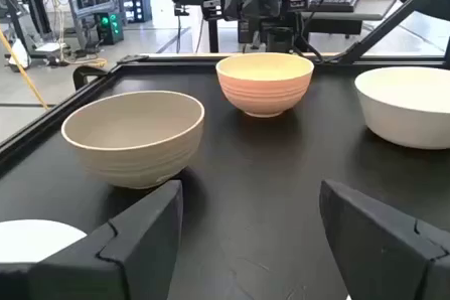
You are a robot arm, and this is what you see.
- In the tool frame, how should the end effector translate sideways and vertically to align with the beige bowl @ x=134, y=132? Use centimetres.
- 12.6 centimetres to the left and 7.9 centimetres down
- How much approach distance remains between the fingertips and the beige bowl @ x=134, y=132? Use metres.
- approximately 0.303 metres
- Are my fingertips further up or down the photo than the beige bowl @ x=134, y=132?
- down
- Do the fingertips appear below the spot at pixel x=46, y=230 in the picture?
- no
